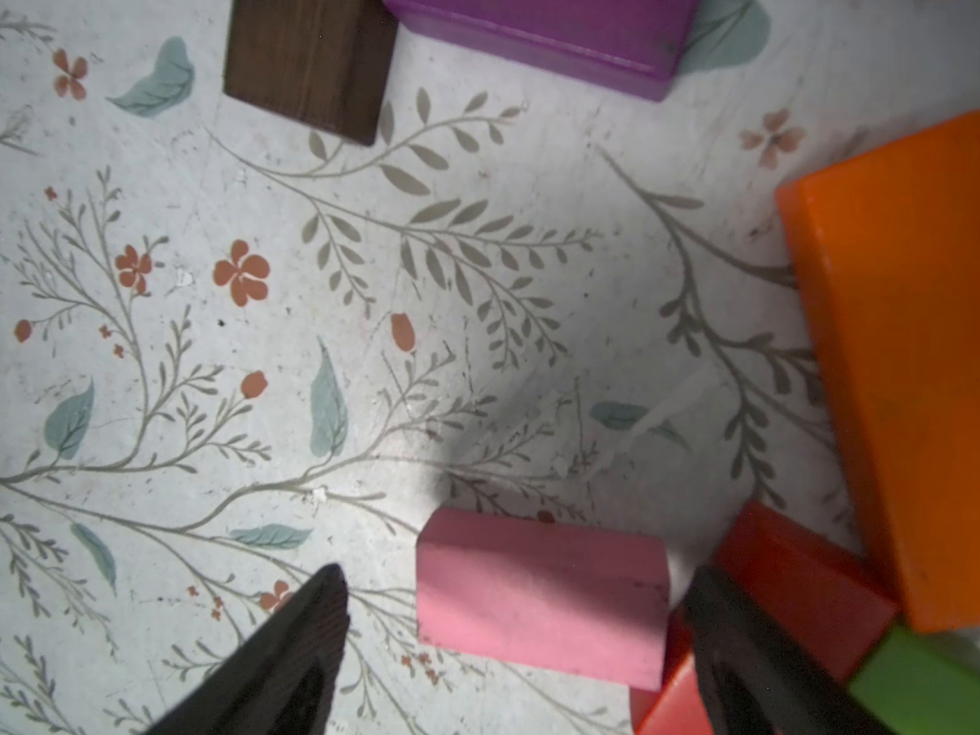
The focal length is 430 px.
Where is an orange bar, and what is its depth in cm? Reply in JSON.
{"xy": [897, 222], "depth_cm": 7.5}
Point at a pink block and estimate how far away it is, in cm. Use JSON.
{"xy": [540, 595], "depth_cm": 10.1}
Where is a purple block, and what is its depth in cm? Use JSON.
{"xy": [600, 25], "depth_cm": 7.8}
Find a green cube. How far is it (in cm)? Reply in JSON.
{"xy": [910, 685], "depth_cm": 8.8}
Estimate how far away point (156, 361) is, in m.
0.128
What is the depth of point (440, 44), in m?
0.098
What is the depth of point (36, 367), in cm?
13.7
